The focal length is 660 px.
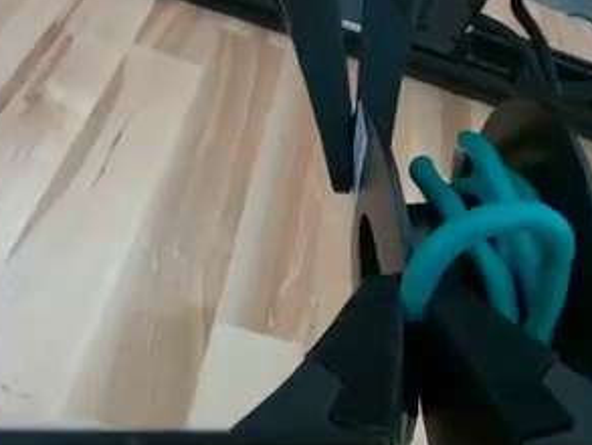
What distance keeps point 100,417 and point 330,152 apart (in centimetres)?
15.2

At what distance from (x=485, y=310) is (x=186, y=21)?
36.2cm

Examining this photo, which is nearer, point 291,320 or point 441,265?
point 441,265

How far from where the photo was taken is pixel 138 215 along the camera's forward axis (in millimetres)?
304

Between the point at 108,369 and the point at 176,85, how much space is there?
0.173 m

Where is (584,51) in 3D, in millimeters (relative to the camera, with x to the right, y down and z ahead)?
(242, -143, 528)

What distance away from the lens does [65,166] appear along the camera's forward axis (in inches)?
12.18

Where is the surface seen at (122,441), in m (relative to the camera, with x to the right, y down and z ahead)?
(-0.009, 0.012, 0.036)

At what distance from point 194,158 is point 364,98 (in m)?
0.208

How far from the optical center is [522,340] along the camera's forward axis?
0.250 feet

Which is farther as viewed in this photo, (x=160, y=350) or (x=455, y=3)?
(x=455, y=3)

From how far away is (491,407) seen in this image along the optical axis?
6.2 cm

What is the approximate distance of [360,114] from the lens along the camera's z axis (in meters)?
0.140

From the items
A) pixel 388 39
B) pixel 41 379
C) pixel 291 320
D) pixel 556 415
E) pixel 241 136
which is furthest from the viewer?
pixel 241 136

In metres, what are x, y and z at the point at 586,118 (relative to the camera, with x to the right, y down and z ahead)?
(0.202, -0.072, 0.440)

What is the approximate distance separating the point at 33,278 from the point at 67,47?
0.150 meters

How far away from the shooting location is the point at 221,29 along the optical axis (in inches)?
16.23

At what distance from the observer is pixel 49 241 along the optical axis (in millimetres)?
283

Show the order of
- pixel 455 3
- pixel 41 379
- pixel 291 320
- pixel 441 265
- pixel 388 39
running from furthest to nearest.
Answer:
pixel 455 3 → pixel 291 320 → pixel 41 379 → pixel 388 39 → pixel 441 265

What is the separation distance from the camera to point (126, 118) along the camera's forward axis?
34.0 centimetres

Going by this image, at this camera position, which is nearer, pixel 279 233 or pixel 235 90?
pixel 279 233

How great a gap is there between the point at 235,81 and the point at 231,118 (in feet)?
0.108

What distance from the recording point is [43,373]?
0.247 metres
